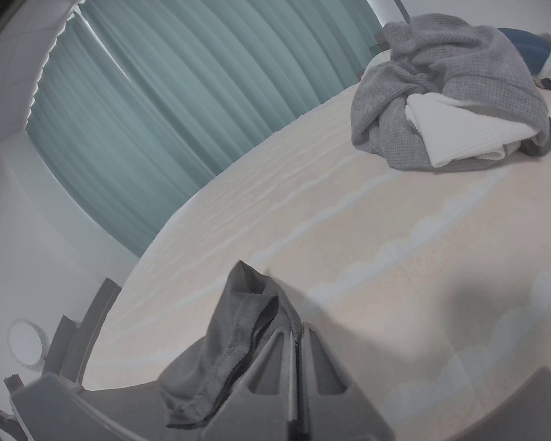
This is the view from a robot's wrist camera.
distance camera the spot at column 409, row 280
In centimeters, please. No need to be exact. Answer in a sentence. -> The camera is 8 centimeters from the spot at column 409, row 280.
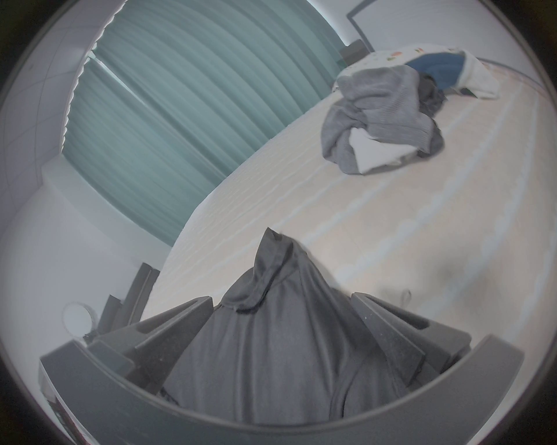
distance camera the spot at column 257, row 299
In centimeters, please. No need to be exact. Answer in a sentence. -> The camera is 20 centimeters from the spot at column 257, row 299.
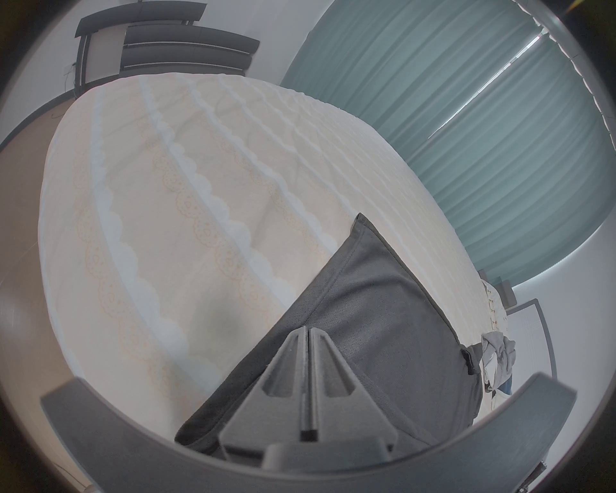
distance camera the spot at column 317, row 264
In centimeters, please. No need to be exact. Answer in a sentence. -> The camera is 16 centimeters from the spot at column 317, row 264.
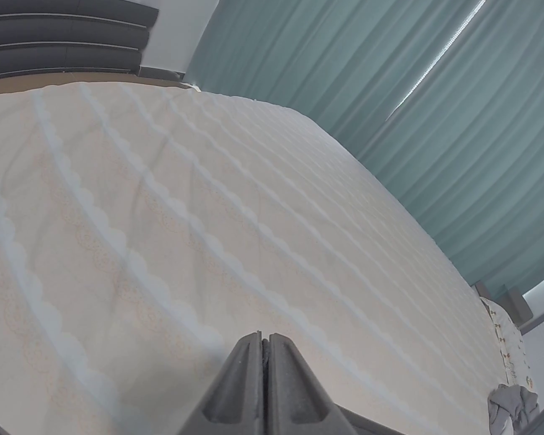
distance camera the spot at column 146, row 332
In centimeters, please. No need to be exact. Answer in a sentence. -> The camera is 13 centimeters from the spot at column 146, row 332.
